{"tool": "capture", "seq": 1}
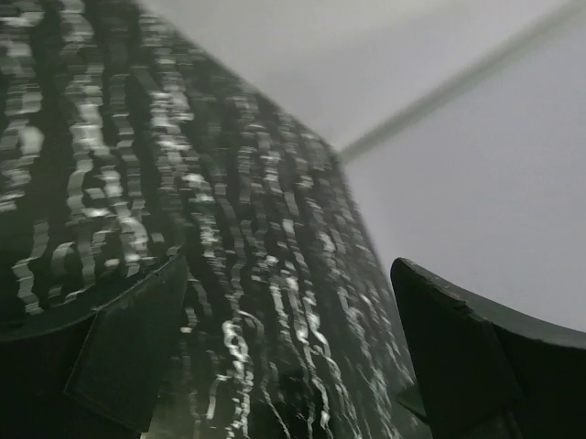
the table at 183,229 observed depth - 391 mm
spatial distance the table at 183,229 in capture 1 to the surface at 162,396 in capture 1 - 172 mm
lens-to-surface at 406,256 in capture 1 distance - 916 mm
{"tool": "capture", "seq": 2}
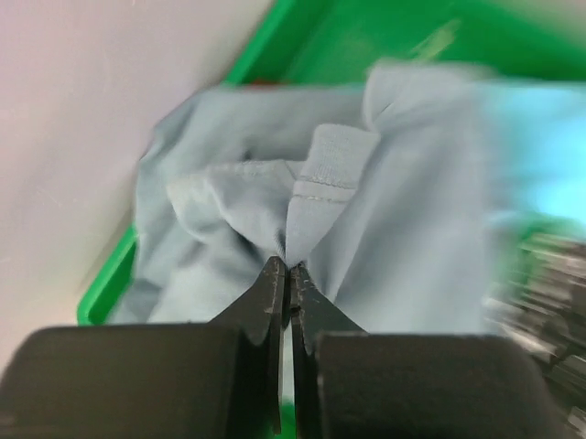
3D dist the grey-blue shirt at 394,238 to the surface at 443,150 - 62 mm
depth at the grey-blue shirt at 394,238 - 200 mm
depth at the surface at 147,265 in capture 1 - 330 mm
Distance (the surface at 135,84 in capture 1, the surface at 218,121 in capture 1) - 153 mm
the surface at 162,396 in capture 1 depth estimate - 281 mm
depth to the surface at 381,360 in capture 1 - 635 mm
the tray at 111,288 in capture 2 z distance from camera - 292 mm
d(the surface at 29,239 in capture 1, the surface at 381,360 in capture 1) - 566 mm
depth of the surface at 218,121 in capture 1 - 573 mm
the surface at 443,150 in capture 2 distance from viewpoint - 210 mm
